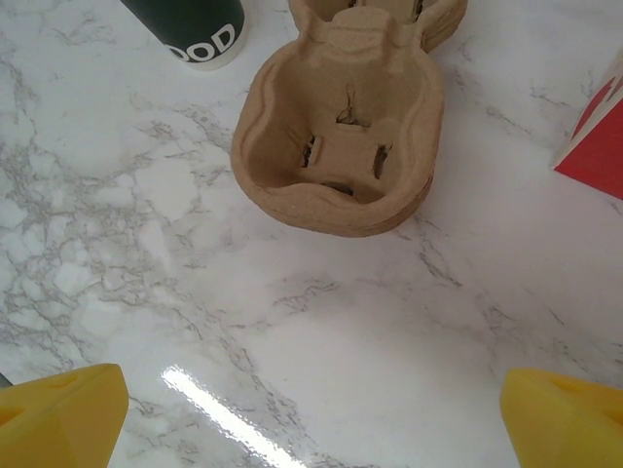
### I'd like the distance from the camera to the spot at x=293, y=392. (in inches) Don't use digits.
nine inches

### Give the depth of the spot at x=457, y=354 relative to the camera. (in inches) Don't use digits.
eight inches

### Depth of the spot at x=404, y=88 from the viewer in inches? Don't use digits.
eight inches

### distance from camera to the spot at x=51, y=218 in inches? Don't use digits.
twelve inches

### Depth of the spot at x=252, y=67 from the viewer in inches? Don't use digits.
twelve inches

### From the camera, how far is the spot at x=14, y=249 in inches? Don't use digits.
twelve inches

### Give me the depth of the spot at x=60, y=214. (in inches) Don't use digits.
twelve inches

